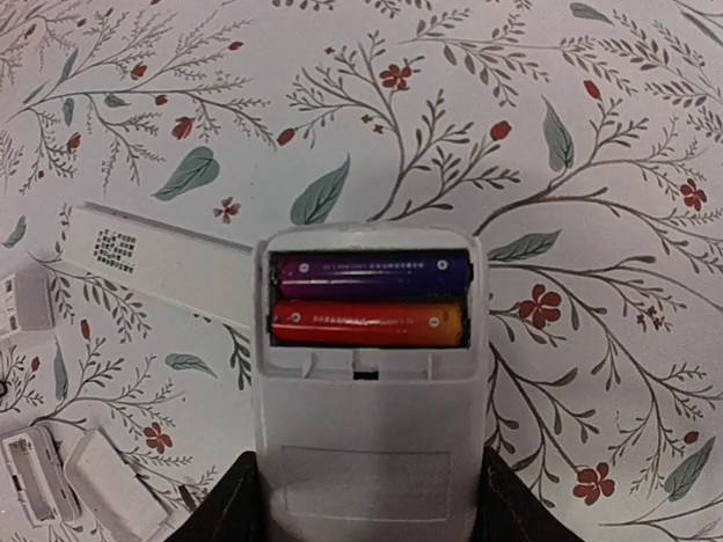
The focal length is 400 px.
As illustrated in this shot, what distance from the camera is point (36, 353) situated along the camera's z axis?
0.519 ft

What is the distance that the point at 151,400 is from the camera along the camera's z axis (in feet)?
0.479

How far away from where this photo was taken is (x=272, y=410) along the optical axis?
83 mm

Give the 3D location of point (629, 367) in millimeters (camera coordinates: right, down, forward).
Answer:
(101, 37, 123)

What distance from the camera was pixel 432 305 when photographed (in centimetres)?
8.4

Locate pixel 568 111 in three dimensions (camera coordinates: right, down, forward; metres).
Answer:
(0.084, -0.065, 0.137)

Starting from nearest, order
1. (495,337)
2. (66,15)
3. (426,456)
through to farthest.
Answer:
(426,456) → (495,337) → (66,15)

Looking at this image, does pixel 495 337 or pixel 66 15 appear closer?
pixel 495 337

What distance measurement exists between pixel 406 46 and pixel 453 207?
0.074 m

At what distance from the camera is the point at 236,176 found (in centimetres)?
15.1

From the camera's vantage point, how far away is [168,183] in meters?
0.156

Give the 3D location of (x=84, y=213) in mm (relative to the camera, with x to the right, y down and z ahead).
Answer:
(-132, -27, 155)

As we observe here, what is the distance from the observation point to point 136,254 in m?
0.149

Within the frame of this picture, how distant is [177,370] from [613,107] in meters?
0.212

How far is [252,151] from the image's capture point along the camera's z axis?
0.498 ft

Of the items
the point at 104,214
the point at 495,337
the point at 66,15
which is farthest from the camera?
the point at 66,15

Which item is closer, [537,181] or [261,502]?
[261,502]

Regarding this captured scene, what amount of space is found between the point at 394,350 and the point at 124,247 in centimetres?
13.1

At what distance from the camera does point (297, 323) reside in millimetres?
85

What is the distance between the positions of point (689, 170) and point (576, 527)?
0.513 feet

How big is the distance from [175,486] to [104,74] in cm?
21.6

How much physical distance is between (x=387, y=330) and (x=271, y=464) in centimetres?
4.1

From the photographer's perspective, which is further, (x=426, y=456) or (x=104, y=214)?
(x=104, y=214)
